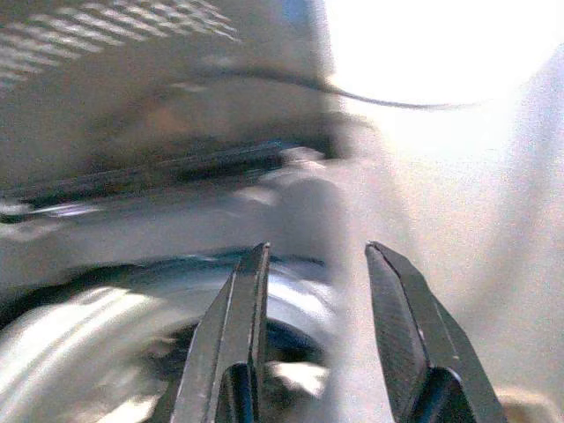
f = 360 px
Q1. distance from camera to the spot at pixel (80, 393)?
A1. The spot at pixel (80, 393) is at a depth of 48.9 cm.

Q2. So which is further, the spot at pixel (456, 398) or the spot at pixel (83, 14)?
A2. Between the spot at pixel (456, 398) and the spot at pixel (83, 14), the more distant from the lens is the spot at pixel (83, 14).

Q3. The spot at pixel (83, 14) from the spot at pixel (456, 398), distance?
A3. Measured point to point, the spot at pixel (83, 14) and the spot at pixel (456, 398) are 38.9 cm apart.

Q4. The spot at pixel (424, 284) or the spot at pixel (24, 315): which one is nearer the camera?
A4. Between the spot at pixel (424, 284) and the spot at pixel (24, 315), the one more in the foreground is the spot at pixel (424, 284).

Q5. Tell me how far into the scene the spot at pixel (106, 278) sits, measured from the camera.
A5. The spot at pixel (106, 278) is at a depth of 46.6 cm.

